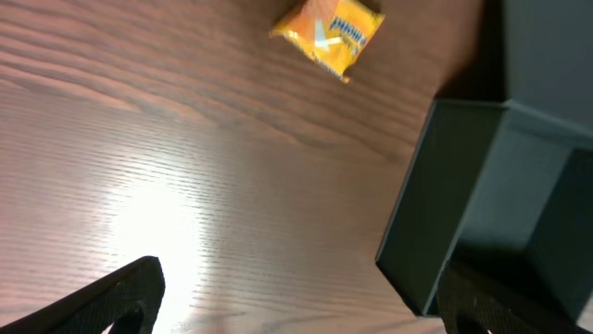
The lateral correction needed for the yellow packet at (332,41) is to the right.
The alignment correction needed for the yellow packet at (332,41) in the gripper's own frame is 25 millimetres right and 58 millimetres up.
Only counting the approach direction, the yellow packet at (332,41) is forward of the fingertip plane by 173 millimetres.
